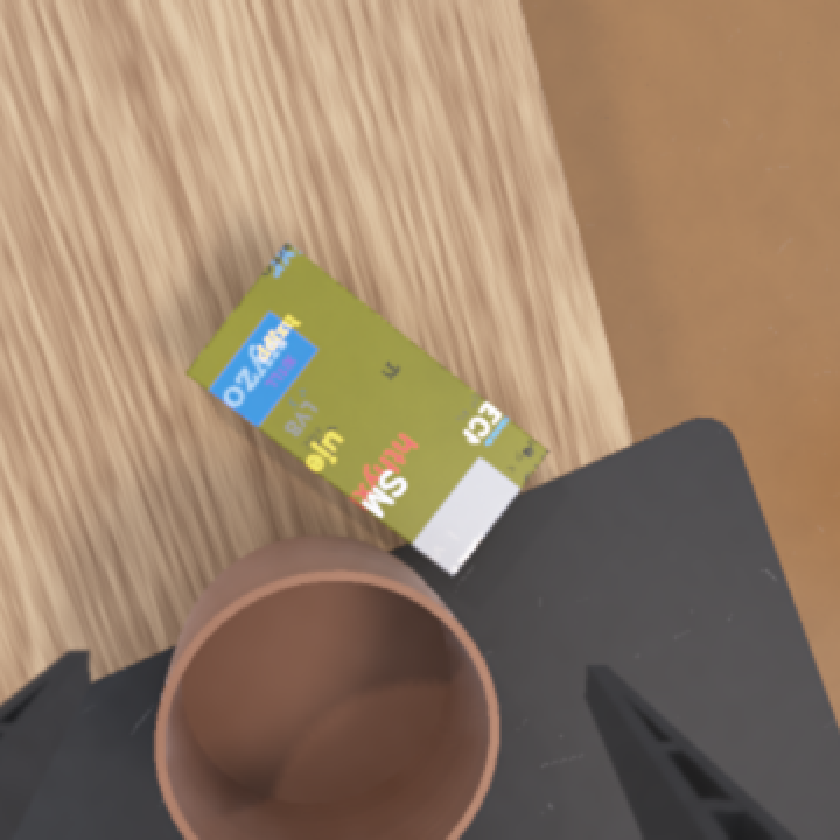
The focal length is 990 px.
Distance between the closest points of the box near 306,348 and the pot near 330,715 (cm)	0.9
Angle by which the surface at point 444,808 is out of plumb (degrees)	1
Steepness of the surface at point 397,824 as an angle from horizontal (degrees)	88
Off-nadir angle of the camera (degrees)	12
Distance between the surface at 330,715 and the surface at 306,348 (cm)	16.4
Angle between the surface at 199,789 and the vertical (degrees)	2
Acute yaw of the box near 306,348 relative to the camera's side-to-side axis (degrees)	39
